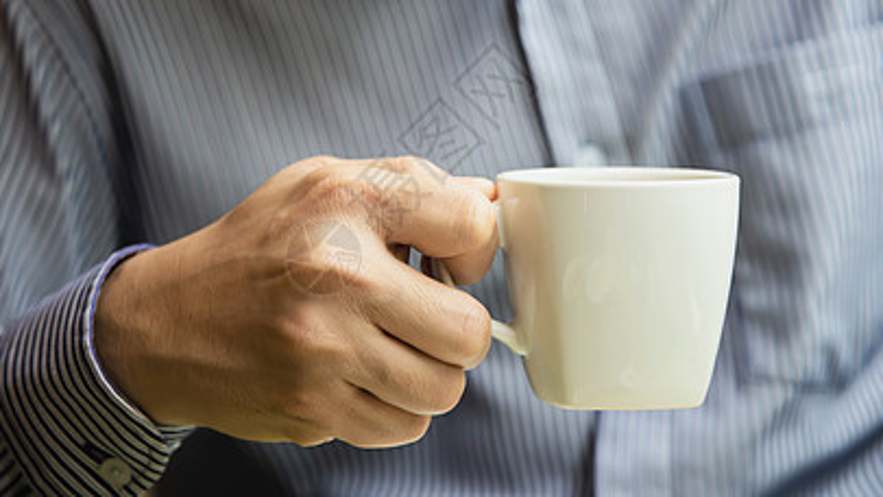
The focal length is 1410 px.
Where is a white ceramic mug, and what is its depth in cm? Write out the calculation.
Location: (618, 282)
Endpoints: (613, 168), (622, 408)
Span in the image = sqrt((622 - 613)^2 + (408 - 168)^2) = 240 px
Actual span ≈ 8.0 cm
Distance from the camera = focal length * actual span / span in the image = 1410 * 8.0 / 240 = 47.0 cm
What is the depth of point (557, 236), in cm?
46.6
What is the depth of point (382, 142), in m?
0.65
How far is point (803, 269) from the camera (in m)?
0.64
